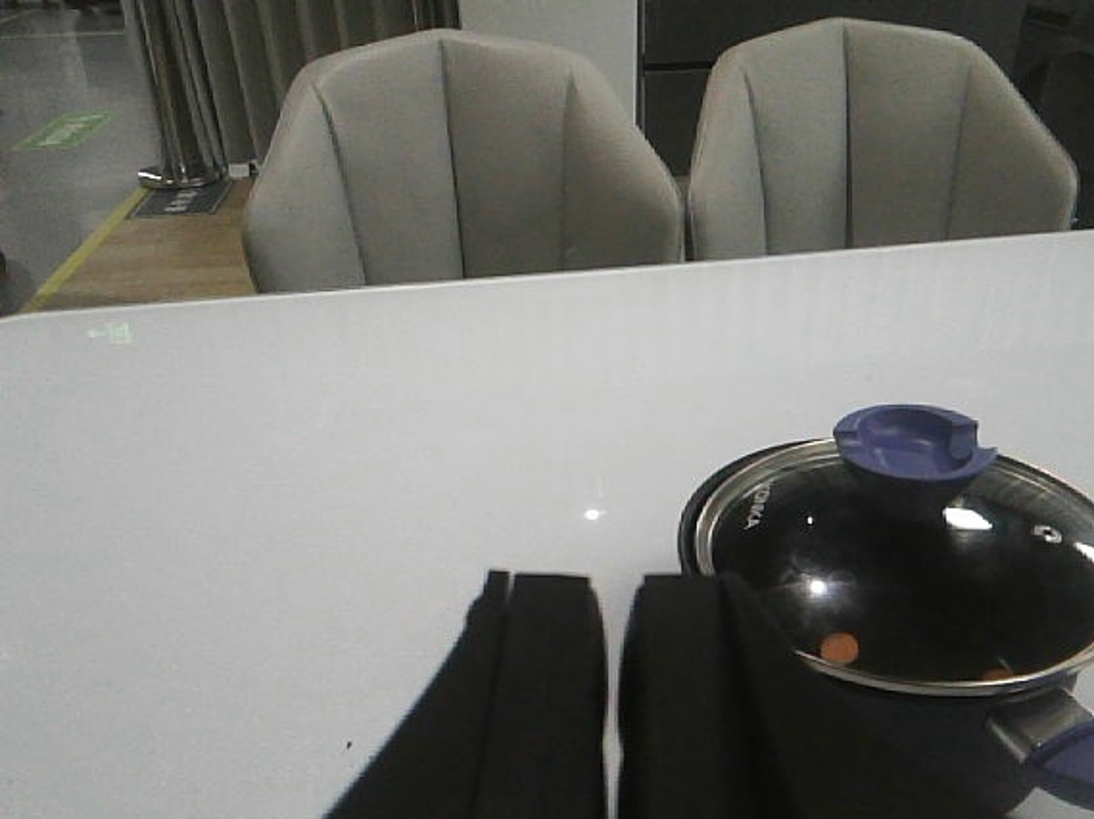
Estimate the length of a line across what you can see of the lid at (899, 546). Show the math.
Physical size ≈ 16.7 cm
Opposite edges: (760, 451), (1075, 667)
Size in pixels = √((1075 − 760)² + (667 − 451)²) = 382 px
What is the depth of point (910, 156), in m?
1.171
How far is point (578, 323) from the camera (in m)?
0.796
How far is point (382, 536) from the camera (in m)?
0.545
